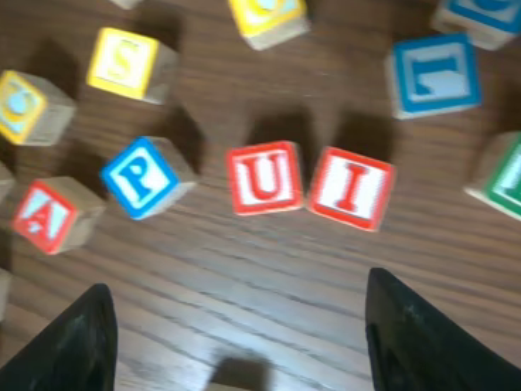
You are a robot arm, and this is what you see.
Someone who gets it right says the yellow-faced cube at 133,63 is on which side of the gripper in the camera view, right or left? -> Left.
In image coordinates where y increases downward, which object has the bigger y value: the red-framed cube at 353,177 or the yellow-faced cube at 133,63? -> The red-framed cube.
Pulling a string tight with the yellow-faced cube at 133,63 as the anchor and the red-framed cube at 353,177 as the far end, which way does it stretch in the image, right or left? -> Right.
If I nudge the red-framed cube at 353,177 horizontally to decrease its separation from the gripper, does it move right or left? -> Left.
